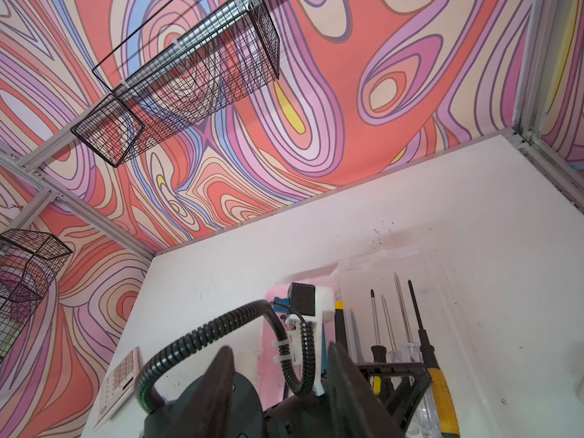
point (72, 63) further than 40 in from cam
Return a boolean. False
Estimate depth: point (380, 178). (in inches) About 26.3 in
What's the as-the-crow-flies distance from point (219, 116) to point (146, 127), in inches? About 7.1 in
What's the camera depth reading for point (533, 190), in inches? About 18.8 in
